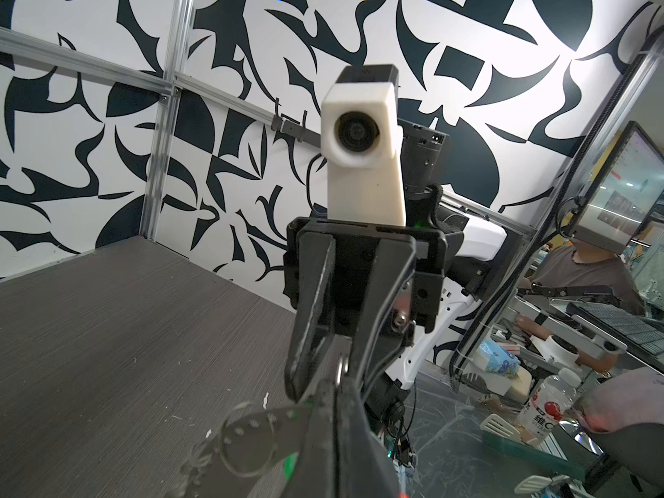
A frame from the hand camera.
Estimate how far the surface at x=521, y=162 lies from the surface at x=508, y=330 in the physical scene.
=> Straight line: 79.8cm.
Please determine how far apart the surface at x=8, y=216 and the surface at x=29, y=65 are.
=> Close to 26.9cm.
In the actual world, the surface at x=252, y=109 is how far from the surface at x=658, y=181?
=> About 95.2cm apart.
